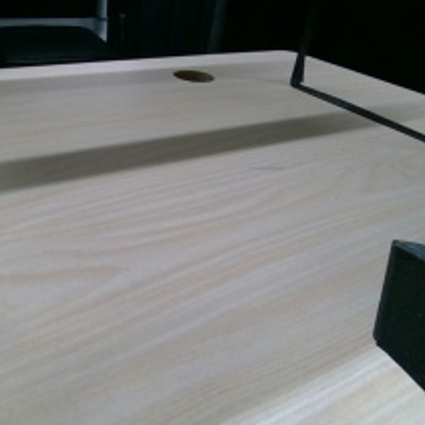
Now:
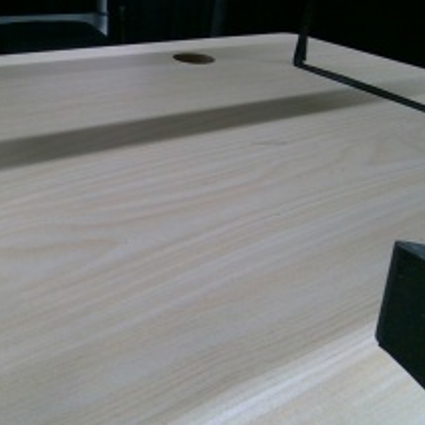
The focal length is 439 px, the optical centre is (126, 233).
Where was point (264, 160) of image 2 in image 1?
[262, 186]
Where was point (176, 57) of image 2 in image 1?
[176, 74]
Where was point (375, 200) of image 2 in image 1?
[367, 230]
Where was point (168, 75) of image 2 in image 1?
[169, 94]
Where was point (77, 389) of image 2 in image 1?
[83, 419]
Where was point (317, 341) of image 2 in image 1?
[309, 373]
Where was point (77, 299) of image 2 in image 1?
[82, 327]
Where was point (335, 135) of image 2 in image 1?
[330, 162]
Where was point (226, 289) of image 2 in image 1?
[224, 319]
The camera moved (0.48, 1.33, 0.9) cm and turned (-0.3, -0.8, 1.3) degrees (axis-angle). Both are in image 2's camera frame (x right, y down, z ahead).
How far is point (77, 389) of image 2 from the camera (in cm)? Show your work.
Same point in image 1: (83, 419)
Lens distortion: small
Without the rotation = (83, 419) rotated by (0.3, 0.8, -1.3) degrees = (93, 417)
Shift in y = 417 - 389 = 28 px
Pixels from centre = 417 - 233 = 184 px
Depth = (focal length · move down - pixels from centre · move ahead) / shift = (439 · 1.33 - 184 · 0.9) / 28 = (583.87 - 165.6) / 28 = 418.27 / 28 = 14.9 cm
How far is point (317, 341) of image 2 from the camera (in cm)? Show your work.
Same point in image 1: (309, 373)
Lens distortion: small
Without the rotation = (309, 373) rotated by (0.3, 0.8, -1.3) degrees = (319, 367)
Shift in y = 367 - 341 = 26 px
Pixels from centre = 367 - 233 = 134 px
Depth = (focal length · move down - pixels from centre · move ahead) / shift = (439 · 1.33 - 134 · 0.9) / 26 = (583.87 - 120.6) / 26 = 463.27 / 26 = 17.8 cm
